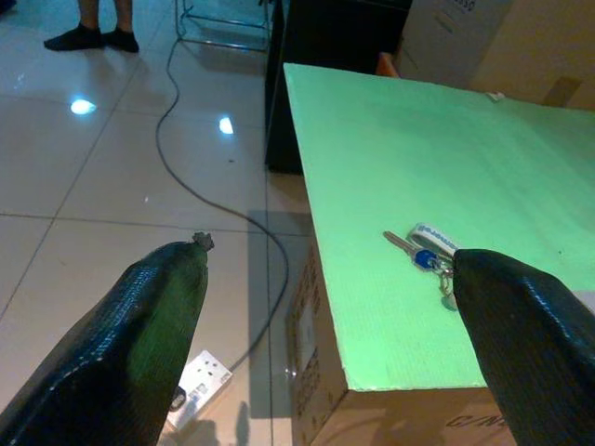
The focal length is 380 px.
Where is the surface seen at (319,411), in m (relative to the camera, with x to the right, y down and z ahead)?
(0.025, 0.265, 0.530)

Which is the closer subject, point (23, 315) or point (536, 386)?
point (536, 386)

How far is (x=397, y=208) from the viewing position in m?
0.31

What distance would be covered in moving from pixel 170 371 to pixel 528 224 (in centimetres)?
35.4

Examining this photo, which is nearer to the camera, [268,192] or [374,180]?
[374,180]

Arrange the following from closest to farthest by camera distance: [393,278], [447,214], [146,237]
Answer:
[393,278] → [447,214] → [146,237]

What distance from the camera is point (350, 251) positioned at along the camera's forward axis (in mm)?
268

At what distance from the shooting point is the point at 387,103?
0.47 m

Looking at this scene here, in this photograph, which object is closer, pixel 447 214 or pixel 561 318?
pixel 561 318

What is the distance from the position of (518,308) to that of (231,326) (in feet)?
2.58

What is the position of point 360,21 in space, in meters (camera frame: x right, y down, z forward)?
(0.134, -0.468, 0.859)

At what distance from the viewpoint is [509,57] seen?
0.56 m

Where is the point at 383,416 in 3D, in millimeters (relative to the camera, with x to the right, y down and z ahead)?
(101, 240, 466)

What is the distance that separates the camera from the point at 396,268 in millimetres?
263

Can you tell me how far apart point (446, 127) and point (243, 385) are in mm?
591

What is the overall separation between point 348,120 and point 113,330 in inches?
15.32

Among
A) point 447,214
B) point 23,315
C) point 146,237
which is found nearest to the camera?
point 447,214

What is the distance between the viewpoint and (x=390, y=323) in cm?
23.0

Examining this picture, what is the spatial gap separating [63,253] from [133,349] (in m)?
0.94

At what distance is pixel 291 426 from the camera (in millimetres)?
708

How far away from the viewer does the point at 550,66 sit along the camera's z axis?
57.3cm

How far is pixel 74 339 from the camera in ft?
0.20

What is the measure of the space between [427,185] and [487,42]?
1.150 feet
